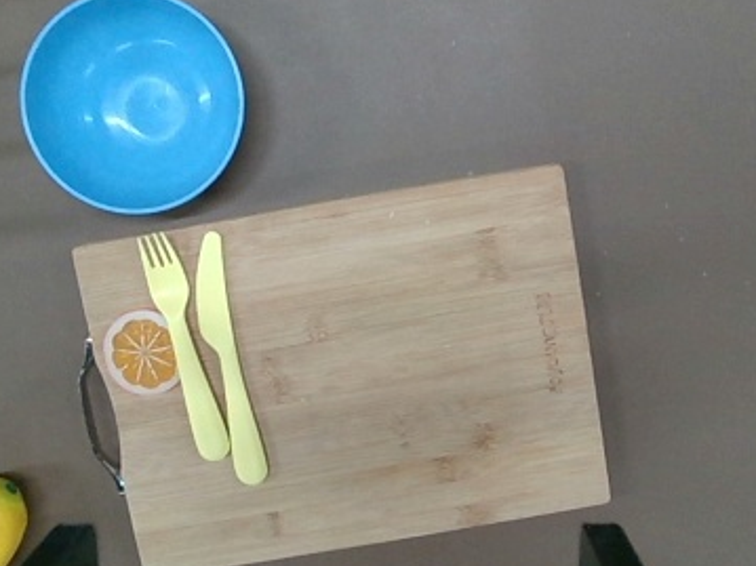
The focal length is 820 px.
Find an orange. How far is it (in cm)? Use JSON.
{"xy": [140, 352], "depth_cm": 54.5}
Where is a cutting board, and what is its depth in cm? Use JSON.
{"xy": [411, 320], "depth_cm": 54.7}
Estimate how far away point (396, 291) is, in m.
0.55
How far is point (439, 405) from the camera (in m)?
0.55
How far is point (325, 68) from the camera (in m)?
0.54
